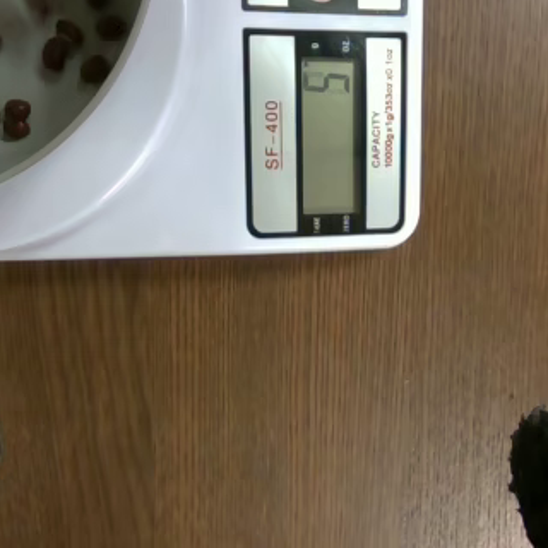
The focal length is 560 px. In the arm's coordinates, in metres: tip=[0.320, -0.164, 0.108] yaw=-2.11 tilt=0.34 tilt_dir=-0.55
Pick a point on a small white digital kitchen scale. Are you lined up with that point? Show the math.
Small white digital kitchen scale: pixel (238, 153)
Where the gripper would land: (261, 291)
Offset right in the picture ≈ -0.009 m
Offset up in the picture ≈ 0.052 m
Picture right, in the arm's axes = (cos(yaw), sin(yaw)) = (cos(-2.11), sin(-2.11)) = (-0.513, -0.858)
Picture up, in the arm's axes = (-sin(yaw), cos(yaw)) = (0.858, -0.513)
Move = offset right × picture right + offset up × picture up = -0.009 × (-0.513, -0.858) + 0.052 × (0.858, -0.513) = (0.049, -0.019) m
New position = tip + move = (0.320, -0.164) + (0.049, -0.019) = (0.369, -0.183) m
Length of the move = √(0.049² + (-0.019)²) = 0.053 m
Lined up (within 0.02 m)? 0.053 ≥ 0.02, so no
